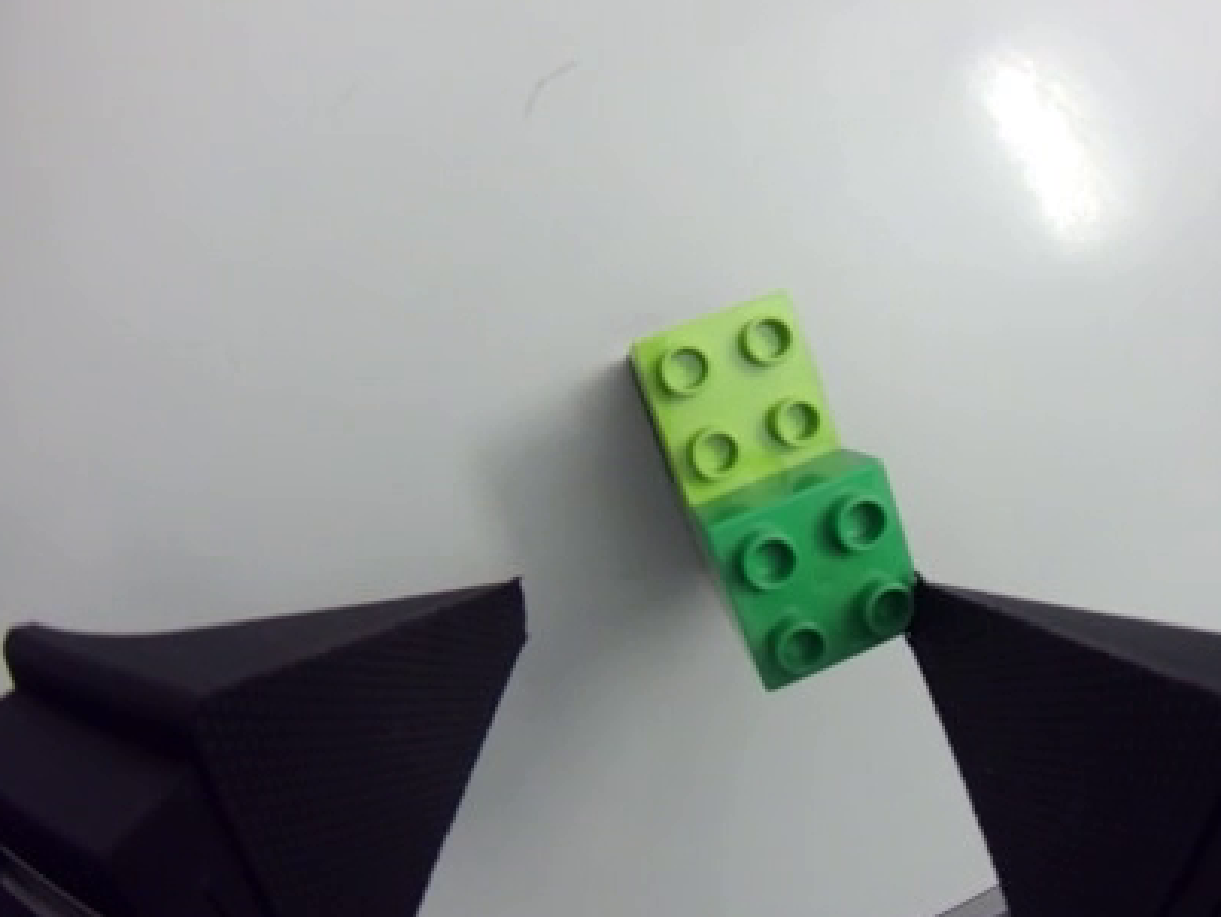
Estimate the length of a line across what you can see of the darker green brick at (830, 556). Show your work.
Real size: about 3.0 cm
Edges: (730, 600), (900, 527)
Size in pixels = sqrt((900 - 730)^2 + (600 - 527)^2) = 185 px
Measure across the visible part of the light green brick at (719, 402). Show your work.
Real size: about 3.1 cm
Edges: (655, 426), (815, 369)
Size in pixels = sqrt((815 - 655)^2 + (426 - 369)^2) = 170 px
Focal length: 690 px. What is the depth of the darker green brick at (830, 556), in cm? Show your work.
Depth = focal length * real size / size in pixels = 690 * 3.0 / 185 = 11.2 cm
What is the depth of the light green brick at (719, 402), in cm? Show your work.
Depth = focal length * real size / size in pixels = 690 * 3.1 / 170 = 12.6 cm
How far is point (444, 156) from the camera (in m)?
0.175
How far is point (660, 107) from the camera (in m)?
0.178
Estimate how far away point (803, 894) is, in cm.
19.8
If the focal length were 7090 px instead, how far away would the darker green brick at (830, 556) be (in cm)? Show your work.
Depth = focal length * real size / size in pixels = 7090 * 3.0 / 185 = 115.0 cm
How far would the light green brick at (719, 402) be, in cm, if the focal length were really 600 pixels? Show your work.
Depth = focal length * real size / size in pixels = 600 * 3.1 / 170 = 10.9 cm
